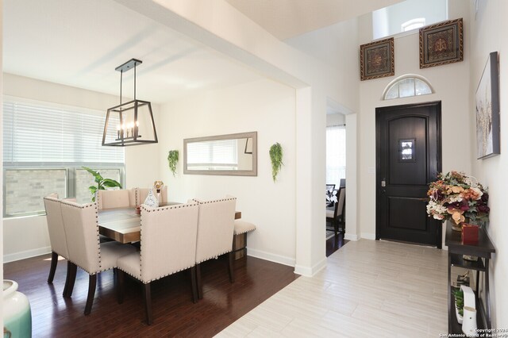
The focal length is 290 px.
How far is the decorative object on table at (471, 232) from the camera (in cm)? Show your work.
Endpoints: (469, 223), (469, 244)
True size: about 14.2 cm
Apparent size = 244 - 223 = 21 px
Distance from the camera = focal length * true size / apparent size = 290 * 14.2 / 21 = 196.1 cm
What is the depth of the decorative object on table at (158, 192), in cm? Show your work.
Endpoints: (159, 180), (159, 202)
True size: about 31.0 cm
Apparent size = 202 - 180 = 22 px
Distance from the camera = focal length * true size / apparent size = 290 * 31.0 / 22 = 408.6 cm
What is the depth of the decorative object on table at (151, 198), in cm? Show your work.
Endpoints: (152, 188), (152, 207)
True size: about 20.3 cm
Apparent size = 207 - 188 = 19 px
Distance from the camera = focal length * true size / apparent size = 290 * 20.3 / 19 = 309.8 cm
